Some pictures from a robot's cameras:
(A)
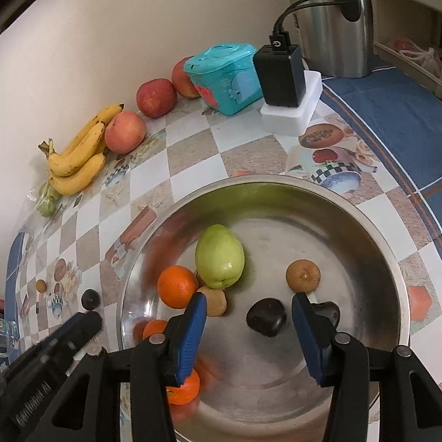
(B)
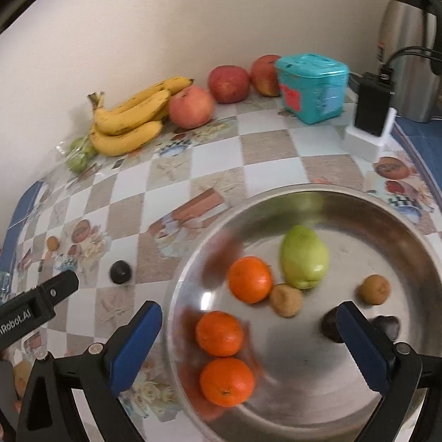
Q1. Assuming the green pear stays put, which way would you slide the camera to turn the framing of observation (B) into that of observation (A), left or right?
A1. right

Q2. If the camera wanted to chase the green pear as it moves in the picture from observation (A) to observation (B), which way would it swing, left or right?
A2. right

